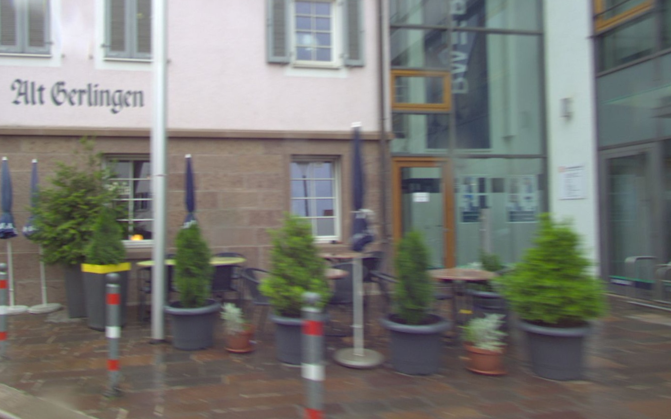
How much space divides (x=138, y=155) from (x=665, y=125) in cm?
772

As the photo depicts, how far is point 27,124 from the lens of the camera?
679cm

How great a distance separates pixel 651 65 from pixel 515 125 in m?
3.14

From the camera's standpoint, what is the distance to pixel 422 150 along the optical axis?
1038 cm

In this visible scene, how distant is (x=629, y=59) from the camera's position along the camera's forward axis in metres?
7.99

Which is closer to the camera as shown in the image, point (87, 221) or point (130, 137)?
point (87, 221)

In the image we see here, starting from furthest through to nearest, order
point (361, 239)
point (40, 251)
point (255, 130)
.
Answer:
point (255, 130), point (40, 251), point (361, 239)

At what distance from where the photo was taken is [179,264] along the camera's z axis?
7233 mm

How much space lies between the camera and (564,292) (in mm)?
9439

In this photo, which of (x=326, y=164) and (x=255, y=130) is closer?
(x=255, y=130)

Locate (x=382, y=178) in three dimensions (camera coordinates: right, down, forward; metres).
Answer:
(0.76, -0.50, 8.34)

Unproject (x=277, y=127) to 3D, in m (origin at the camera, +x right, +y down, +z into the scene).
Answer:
(-0.95, -1.31, 7.97)

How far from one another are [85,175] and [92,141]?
615 millimetres

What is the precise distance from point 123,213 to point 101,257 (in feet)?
3.53

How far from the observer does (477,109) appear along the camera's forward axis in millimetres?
10824

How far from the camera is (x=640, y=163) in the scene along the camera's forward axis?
27.4 ft

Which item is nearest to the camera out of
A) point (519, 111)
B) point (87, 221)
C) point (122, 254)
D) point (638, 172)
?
point (122, 254)

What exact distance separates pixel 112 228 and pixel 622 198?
7.84 metres

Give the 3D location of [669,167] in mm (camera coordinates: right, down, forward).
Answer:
(4511, -564, 7385)

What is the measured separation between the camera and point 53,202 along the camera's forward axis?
241 inches

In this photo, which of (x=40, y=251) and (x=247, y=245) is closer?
(x=40, y=251)

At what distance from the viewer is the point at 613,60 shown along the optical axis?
28.9 feet

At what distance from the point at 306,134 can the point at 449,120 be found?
8.98 feet
